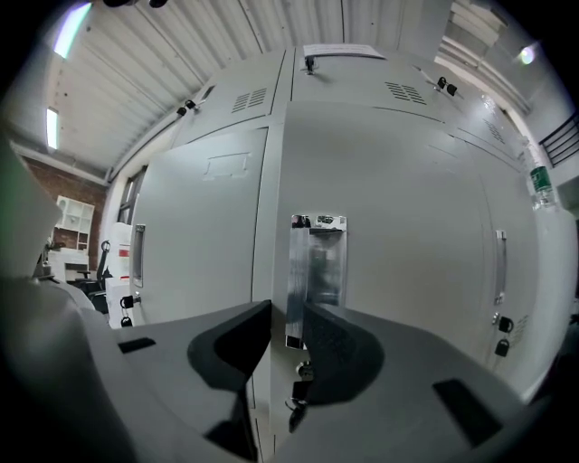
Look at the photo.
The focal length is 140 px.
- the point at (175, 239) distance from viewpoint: 6in.
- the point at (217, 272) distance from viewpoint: 6in.
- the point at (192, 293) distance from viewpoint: 6in.
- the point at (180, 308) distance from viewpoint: 6in.
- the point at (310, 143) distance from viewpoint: 6in.
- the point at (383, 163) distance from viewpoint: 5in.
